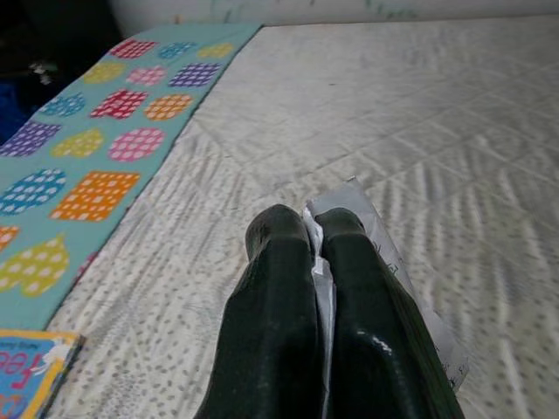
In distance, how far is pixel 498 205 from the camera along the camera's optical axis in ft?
1.827

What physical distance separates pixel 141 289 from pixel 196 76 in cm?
69.6

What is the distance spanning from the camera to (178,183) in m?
0.696

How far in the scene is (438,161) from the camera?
0.645m

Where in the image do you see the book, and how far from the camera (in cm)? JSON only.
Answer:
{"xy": [26, 371], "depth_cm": 45.5}

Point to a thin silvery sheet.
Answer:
(401, 269)

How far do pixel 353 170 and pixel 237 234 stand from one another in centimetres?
24.6

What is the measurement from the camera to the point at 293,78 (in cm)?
94.3

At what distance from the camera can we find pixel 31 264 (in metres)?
0.593

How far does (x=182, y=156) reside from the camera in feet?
2.490

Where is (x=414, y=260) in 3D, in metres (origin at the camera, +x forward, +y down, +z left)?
(0.504, 0.076, -0.192)

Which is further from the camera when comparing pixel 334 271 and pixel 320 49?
pixel 320 49

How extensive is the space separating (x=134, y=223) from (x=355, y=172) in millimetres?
410

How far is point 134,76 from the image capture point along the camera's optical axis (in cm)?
105.9

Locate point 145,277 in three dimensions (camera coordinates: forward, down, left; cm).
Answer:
(54.5, 10.8, 20.7)

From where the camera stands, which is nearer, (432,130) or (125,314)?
(125,314)

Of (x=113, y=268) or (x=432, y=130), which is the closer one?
(x=113, y=268)

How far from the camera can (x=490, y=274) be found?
0.475 m

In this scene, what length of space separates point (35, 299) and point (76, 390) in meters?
0.181
